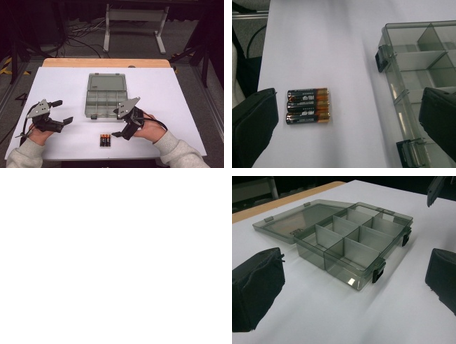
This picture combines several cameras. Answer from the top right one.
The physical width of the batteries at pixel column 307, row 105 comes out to 49 mm.
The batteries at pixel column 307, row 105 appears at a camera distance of 179 mm.
